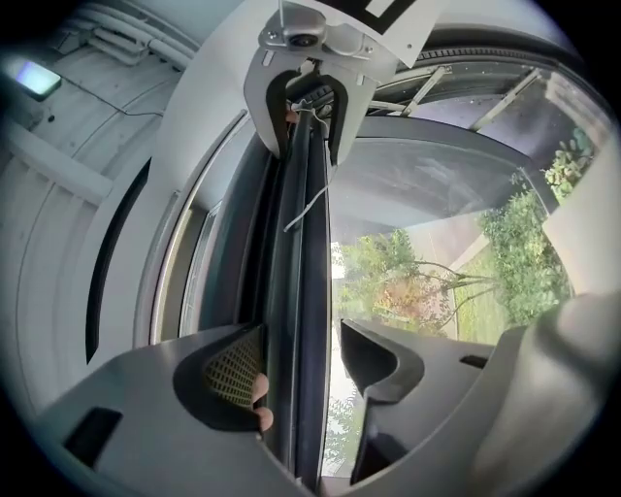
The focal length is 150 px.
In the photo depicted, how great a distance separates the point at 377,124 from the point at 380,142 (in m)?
0.042

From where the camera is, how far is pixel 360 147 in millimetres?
297

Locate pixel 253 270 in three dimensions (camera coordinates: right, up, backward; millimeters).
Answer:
(-39, -15, -102)

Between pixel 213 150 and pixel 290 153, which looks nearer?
pixel 290 153

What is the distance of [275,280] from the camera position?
0.327 feet

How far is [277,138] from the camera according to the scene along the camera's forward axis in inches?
4.73

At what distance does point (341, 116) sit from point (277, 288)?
15.5cm

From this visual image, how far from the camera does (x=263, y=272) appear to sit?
4.07 inches

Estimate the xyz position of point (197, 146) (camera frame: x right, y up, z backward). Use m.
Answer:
(-0.371, 0.347, -0.361)

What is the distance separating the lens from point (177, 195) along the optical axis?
54.1 cm

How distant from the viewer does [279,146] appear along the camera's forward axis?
11.8cm

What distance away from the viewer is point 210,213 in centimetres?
66.5

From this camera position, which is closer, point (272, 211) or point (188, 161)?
point (272, 211)

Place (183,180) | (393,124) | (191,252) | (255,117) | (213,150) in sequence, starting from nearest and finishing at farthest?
(255,117) → (213,150) → (393,124) → (183,180) → (191,252)

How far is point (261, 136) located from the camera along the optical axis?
119 millimetres

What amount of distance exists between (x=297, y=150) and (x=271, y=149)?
0.088 feet

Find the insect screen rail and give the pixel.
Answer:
(298, 292)

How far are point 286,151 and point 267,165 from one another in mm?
23
